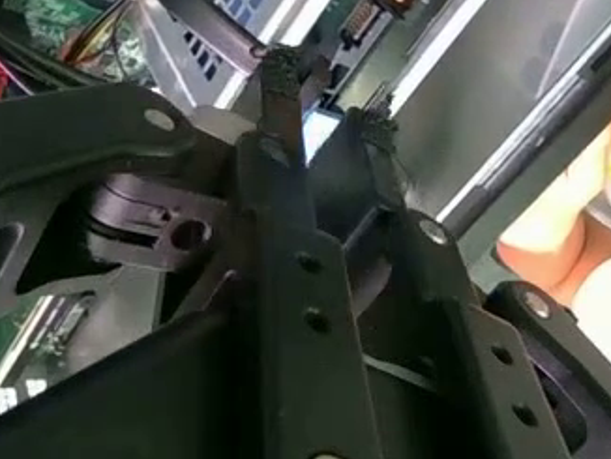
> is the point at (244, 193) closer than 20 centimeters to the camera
Yep.
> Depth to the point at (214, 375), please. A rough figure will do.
Approx. 8 centimeters.
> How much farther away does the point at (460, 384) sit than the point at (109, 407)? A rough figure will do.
Approx. 2 centimeters.
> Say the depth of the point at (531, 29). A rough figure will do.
Approx. 25 centimeters.
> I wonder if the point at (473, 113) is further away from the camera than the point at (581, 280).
Nope.
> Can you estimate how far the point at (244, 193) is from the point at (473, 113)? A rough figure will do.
Approx. 17 centimeters.
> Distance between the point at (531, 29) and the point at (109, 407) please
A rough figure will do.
Approx. 22 centimeters.
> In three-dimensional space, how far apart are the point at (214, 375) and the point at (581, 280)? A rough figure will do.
Approx. 73 centimeters.
